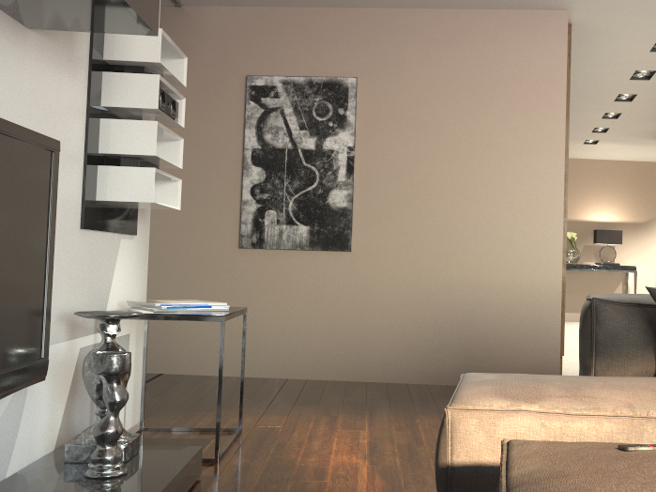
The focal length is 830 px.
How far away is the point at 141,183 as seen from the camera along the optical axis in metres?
3.30

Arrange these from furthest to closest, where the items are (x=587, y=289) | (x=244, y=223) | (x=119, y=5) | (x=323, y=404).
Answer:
(x=587, y=289), (x=244, y=223), (x=323, y=404), (x=119, y=5)

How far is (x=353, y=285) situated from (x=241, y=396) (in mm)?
1797

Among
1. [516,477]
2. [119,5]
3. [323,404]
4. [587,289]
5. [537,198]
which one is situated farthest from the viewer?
[587,289]

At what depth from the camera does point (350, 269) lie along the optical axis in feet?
18.1

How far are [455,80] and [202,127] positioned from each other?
68.8 inches

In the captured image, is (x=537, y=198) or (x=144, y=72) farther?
(x=537, y=198)

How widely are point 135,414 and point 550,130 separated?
10.1ft

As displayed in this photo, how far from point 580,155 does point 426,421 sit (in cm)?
875

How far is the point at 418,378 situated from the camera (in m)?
5.42

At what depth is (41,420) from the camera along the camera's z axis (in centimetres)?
290

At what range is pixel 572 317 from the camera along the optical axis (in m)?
12.2

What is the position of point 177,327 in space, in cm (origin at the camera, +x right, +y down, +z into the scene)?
(-99, 54, 577)

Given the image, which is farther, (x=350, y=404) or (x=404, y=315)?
(x=404, y=315)

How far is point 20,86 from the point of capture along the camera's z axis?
2.61 metres

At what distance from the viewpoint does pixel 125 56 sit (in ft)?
10.9

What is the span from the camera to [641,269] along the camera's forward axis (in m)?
12.2

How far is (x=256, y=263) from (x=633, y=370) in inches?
126

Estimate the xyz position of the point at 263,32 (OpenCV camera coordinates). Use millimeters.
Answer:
(-430, -1451, 5701)

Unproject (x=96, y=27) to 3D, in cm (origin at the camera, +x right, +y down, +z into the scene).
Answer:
(-68, -65, 258)

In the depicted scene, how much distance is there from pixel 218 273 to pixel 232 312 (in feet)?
7.41

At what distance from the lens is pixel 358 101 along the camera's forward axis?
5.55 meters

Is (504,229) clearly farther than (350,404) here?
Yes
